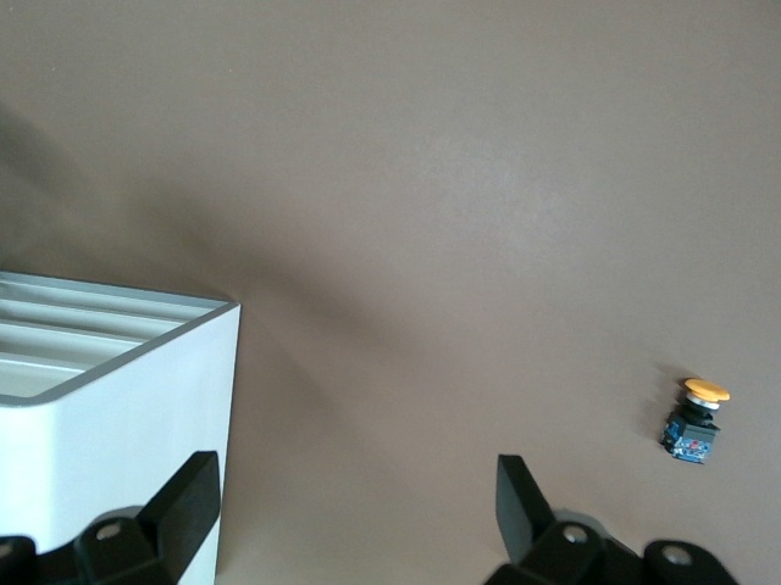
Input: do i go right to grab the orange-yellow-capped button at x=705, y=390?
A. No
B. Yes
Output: B. Yes
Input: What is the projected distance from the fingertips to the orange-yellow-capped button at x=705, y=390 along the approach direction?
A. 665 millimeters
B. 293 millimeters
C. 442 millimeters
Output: B. 293 millimeters
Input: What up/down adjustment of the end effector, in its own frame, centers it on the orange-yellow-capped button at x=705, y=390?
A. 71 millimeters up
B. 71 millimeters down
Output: B. 71 millimeters down
